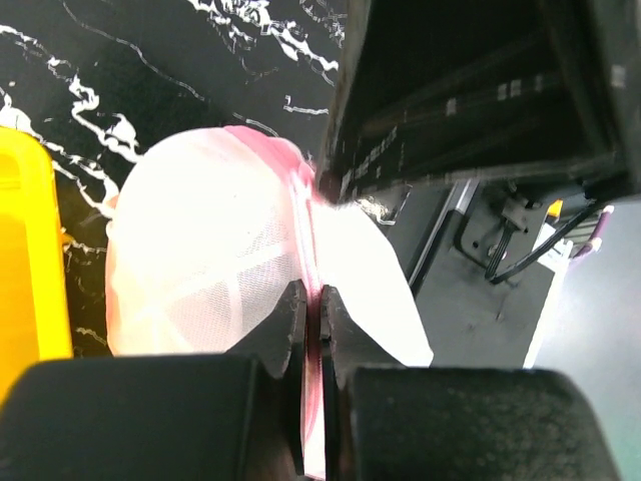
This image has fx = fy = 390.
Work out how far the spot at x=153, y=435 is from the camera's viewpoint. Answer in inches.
1.4 inches

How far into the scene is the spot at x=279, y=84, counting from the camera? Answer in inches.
11.7 inches

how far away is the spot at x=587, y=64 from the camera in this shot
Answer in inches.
2.6 inches

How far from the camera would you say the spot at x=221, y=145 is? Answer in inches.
6.2 inches

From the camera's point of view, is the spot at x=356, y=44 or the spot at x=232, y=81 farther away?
the spot at x=232, y=81

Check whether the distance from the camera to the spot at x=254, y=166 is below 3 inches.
nope

